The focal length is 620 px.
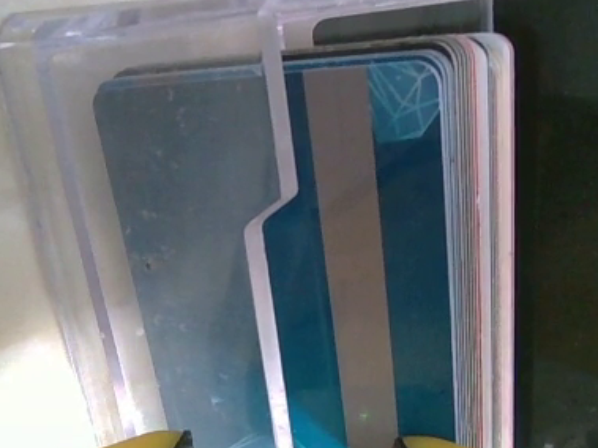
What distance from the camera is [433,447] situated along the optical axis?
8.3 cm

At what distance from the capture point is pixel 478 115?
0.075m

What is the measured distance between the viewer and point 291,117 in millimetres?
80

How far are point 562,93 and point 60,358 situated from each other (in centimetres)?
9.0

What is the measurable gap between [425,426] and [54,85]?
0.250ft

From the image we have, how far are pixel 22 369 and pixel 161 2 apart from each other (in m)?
0.067

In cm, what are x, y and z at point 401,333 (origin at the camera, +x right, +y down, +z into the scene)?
(1.4, 1.5, 8.4)

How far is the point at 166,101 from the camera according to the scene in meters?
0.088

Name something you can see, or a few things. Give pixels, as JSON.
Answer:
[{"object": "clear plastic box", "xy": [48, 169]}]

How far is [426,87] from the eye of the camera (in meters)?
0.073

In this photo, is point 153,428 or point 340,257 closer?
point 340,257

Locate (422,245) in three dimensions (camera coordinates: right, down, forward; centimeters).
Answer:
(1.6, 0.3, 7.9)

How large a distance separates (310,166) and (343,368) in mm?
30

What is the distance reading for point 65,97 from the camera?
3.86 inches

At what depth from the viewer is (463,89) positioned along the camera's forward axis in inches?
2.88

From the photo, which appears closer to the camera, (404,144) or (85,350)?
(404,144)

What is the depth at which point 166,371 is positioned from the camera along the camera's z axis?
0.109 meters

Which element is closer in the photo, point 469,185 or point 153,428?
point 469,185
